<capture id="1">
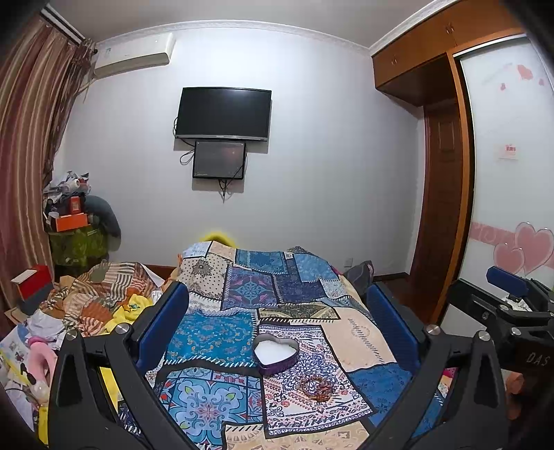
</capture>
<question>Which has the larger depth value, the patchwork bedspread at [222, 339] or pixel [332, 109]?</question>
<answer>pixel [332, 109]</answer>
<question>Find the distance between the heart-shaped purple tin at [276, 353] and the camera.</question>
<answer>about 0.38 m</answer>
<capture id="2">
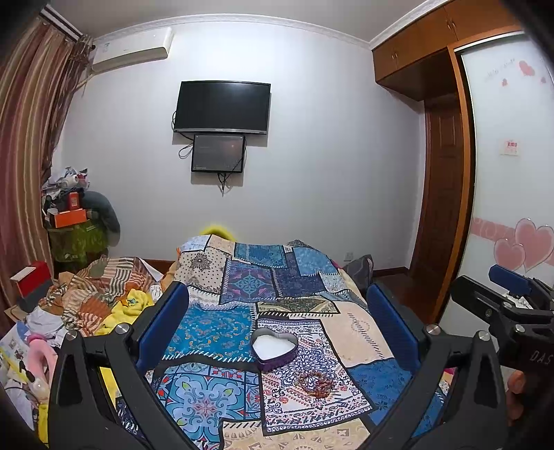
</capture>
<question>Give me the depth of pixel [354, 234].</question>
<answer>about 1.92 m</answer>
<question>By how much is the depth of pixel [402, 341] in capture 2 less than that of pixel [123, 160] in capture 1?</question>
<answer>1.32 m</answer>
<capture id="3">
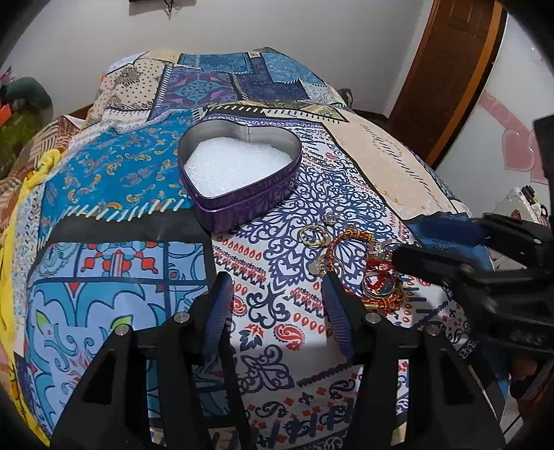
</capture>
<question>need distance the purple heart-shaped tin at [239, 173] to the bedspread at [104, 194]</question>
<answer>about 0.12 m</answer>
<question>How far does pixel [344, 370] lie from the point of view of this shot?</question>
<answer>about 0.09 m</answer>
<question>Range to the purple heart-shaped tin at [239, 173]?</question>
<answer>about 0.15 m</answer>
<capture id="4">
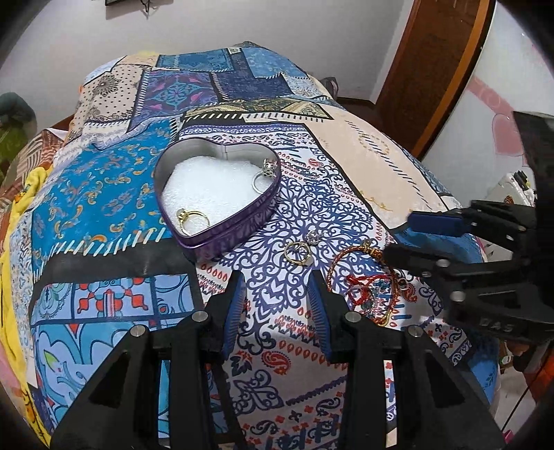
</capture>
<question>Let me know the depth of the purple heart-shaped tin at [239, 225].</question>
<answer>about 0.13 m</answer>
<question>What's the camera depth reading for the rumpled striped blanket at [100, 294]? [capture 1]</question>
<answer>about 0.73 m</answer>
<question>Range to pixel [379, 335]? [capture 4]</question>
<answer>about 0.06 m</answer>
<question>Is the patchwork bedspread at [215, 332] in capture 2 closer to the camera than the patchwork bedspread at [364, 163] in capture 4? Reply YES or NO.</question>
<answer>NO</answer>
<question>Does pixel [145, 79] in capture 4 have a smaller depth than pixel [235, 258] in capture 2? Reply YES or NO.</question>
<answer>YES</answer>
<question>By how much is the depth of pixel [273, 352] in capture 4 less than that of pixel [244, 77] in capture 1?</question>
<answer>1.36 m</answer>
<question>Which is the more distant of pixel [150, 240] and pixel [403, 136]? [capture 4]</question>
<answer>pixel [403, 136]</answer>
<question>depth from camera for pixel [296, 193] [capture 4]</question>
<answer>about 0.19 m</answer>
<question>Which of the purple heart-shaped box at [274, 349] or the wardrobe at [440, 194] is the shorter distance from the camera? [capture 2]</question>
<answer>the purple heart-shaped box</answer>
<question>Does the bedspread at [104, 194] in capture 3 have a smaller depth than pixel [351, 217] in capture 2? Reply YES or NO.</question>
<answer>YES</answer>
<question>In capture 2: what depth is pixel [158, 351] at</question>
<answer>about 0.07 m</answer>
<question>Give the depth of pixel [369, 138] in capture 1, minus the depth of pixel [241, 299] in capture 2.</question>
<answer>1.09 m</answer>
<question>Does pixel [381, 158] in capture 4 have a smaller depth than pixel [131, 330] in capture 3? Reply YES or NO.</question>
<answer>NO</answer>
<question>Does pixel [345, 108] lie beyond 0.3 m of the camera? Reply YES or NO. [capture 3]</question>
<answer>YES</answer>
